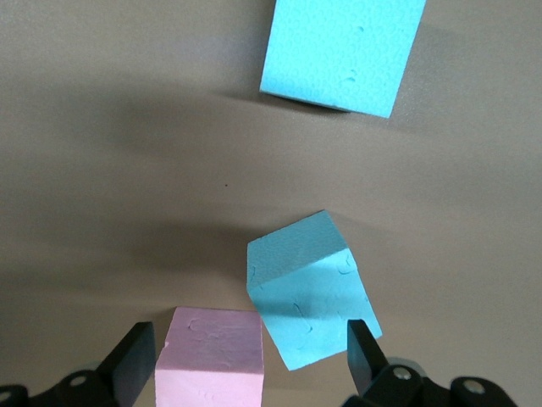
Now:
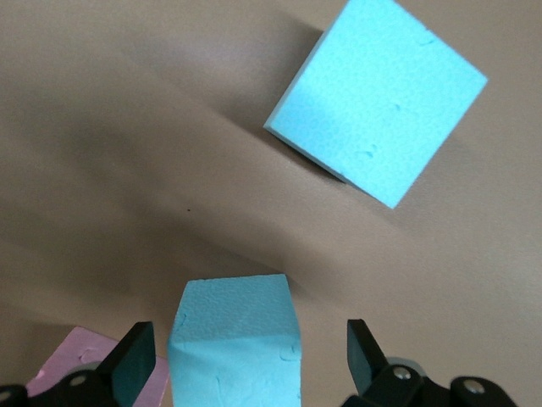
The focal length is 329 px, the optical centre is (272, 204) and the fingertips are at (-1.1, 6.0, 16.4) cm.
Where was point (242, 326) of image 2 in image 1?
[301, 259]
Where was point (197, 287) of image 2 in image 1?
[257, 245]
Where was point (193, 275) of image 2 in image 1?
[250, 237]
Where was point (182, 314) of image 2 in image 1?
[251, 267]
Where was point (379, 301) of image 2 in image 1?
[418, 204]
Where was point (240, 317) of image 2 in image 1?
[298, 253]
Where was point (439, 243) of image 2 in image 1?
[457, 133]
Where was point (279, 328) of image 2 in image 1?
[331, 250]
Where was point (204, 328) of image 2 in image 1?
[272, 270]
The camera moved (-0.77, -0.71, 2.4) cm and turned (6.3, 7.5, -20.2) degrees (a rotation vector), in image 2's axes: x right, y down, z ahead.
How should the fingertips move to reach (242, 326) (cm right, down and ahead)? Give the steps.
In image 1: (301, 259)
Lens distortion: small
With the camera's turn undone = (301, 259) rotated by (-6.3, -7.5, 20.2) degrees = (231, 296)
Shift in y = 296 − 326 = -30 px
Pixels from centre = 296 − 204 = 92 px
Depth = (focal length × move down − pixels from centre × move ahead) ÷ shift = (329 × (-0.71) − 92 × 2.4) ÷ (-30) = (-233.59 − 220.8) ÷ (-30) = -454.39 ÷ (-30) = 15.1 cm
Right of the camera = (x − centre x) × depth ÷ focal length = (242 − 272) × 15.1 ÷ 329 = -1.4 cm
Down from the camera = (y − centre y) × depth ÷ focal length = (326 − 204) × 15.1 ÷ 329 = 5.6 cm
From the fingertips = (right, down, depth) − fingertips = (-1.4, 5.6, 15.1) − (-1.1, 6.0, 16.4) = (-0.3, -0.4, -1.3) cm
Between the fingers? yes
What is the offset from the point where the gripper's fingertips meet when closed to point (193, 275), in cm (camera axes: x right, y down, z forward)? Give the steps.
In image 1: (250, 237)
Lens distortion: small
With the camera's turn undone = (250, 237) rotated by (-6.3, -7.5, 20.2) degrees = (189, 257)
Shift in y = 257 − 275 = -18 px
Pixels from centre = 257 − 204 = 53 px
Depth = (focal length × move down − pixels from centre × move ahead) ÷ shift = (329 × (-0.71) − 53 × 2.4) ÷ (-18) = (-233.59 − 127.2) ÷ (-18) = -360.79 ÷ (-18) = 20.0 cm
Right of the camera = (x − centre x) × depth ÷ focal length = (193 − 272) × 20.0 ÷ 329 = -4.8 cm
Down from the camera = (y − centre y) × depth ÷ focal length = (275 − 204) × 20.0 ÷ 329 = 4.3 cm
From the fingertips = (right, down, depth) − fingertips = (-4.8, 4.3, 20.0) − (-1.1, 6.0, 16.4) = (-3.7, -1.7, 3.6) cm
Between the fingers? no
